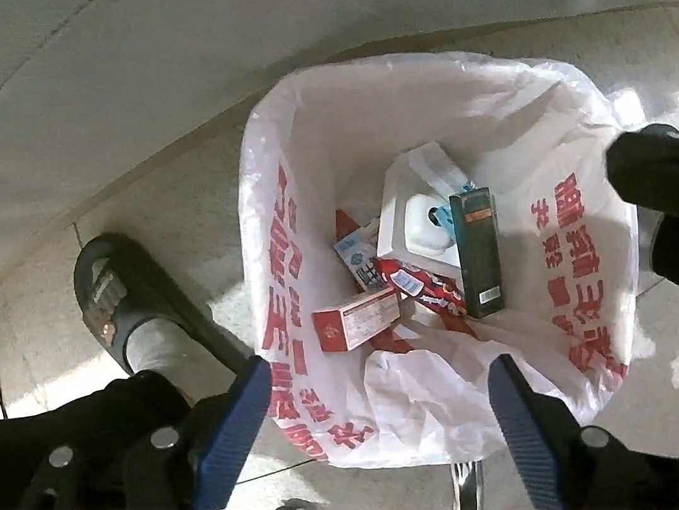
Question: If someone claimed the box near 346,325 is smaller than the pale plastic bag near 532,131, would they be in error?
[A] no
[B] yes
Answer: [A]

Question: Cropping away the half of the image with the part of the pale plastic bag near 532,131, which half would be kept, left or right?
[A] left
[B] right
Answer: [A]

Question: Which thirds line could the pale plastic bag near 532,131 reach without crossing the centre of the frame: left or right?
[A] right
[B] left
Answer: [A]

Question: Should a claim that the box near 346,325 takes up less space than the pale plastic bag near 532,131 be corrected?
[A] yes
[B] no
Answer: [B]

